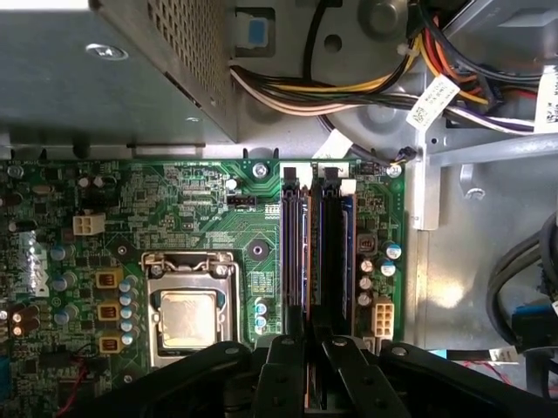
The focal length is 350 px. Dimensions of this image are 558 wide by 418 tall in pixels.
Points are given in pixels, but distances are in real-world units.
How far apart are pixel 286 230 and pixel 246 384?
7.7cm

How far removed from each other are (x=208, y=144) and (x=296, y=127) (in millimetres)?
49

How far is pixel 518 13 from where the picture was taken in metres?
0.121

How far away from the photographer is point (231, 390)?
100 mm

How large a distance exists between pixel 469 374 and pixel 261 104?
0.157 m

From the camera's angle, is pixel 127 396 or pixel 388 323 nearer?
pixel 127 396

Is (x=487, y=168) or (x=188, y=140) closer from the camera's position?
(x=188, y=140)

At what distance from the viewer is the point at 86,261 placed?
0.189 meters

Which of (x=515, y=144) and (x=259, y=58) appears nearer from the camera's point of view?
(x=515, y=144)

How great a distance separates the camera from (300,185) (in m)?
0.169

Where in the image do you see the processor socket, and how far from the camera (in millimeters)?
(187, 308), 187 millimeters

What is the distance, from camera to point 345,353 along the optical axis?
0.354 ft

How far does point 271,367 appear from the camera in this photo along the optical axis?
0.094 metres

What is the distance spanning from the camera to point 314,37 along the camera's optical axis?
7.42 inches

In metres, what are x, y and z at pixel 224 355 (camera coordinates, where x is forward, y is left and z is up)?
(0.101, 0.016, -0.042)

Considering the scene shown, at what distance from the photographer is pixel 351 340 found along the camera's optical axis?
12.3 cm

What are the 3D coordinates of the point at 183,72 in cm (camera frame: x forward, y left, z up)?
(8.3, 2.3, 3.4)

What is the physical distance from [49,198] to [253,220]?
11.2 cm
